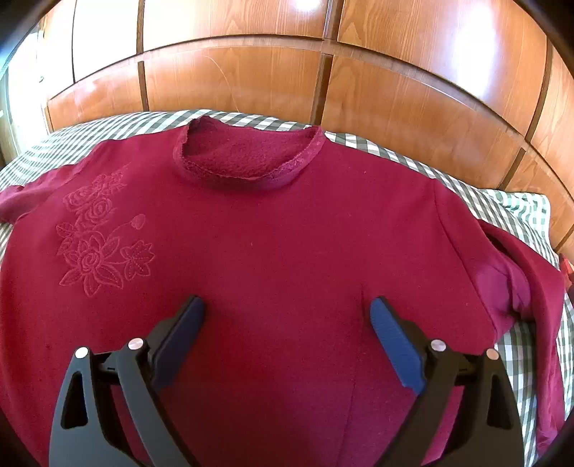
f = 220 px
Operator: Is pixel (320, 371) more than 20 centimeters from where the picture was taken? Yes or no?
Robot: no
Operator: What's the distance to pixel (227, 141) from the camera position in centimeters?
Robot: 19.2
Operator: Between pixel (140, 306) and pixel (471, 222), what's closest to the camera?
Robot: pixel (140, 306)
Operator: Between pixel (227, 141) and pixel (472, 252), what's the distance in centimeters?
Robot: 23.7
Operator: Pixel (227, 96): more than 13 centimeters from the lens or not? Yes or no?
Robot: yes
